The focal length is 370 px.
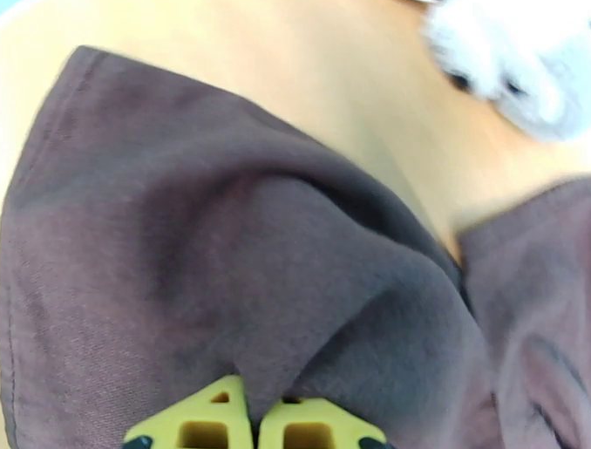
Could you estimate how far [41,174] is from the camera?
130 mm

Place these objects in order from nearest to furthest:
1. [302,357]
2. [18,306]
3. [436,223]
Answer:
[302,357] < [18,306] < [436,223]

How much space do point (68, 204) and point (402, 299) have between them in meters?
0.127

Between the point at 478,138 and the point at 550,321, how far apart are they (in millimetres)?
115

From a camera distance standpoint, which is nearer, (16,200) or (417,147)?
(16,200)

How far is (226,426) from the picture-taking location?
0.064 m

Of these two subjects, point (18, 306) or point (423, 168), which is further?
point (423, 168)

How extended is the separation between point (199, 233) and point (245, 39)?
9.3cm

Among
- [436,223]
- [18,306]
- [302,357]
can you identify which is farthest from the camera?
[436,223]

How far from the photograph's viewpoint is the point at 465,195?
0.565ft

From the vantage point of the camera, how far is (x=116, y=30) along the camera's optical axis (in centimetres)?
14.3

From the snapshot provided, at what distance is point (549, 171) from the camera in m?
0.188

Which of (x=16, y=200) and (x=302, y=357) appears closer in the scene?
(x=302, y=357)

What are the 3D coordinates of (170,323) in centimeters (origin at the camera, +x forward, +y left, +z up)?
(13.0, 4.7, -3.8)

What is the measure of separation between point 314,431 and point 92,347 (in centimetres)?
10.4

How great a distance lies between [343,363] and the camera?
8.1 centimetres

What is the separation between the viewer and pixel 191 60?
0.488 ft

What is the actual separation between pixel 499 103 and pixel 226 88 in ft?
0.494

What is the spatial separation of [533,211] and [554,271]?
4.0 centimetres

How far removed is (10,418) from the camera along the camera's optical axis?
4.58 inches

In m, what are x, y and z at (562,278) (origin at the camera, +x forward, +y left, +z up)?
(0.175, -0.167, -0.034)

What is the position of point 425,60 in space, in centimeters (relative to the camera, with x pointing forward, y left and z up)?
(17.3, -7.2, 8.7)

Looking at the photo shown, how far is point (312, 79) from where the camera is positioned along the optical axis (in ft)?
0.523
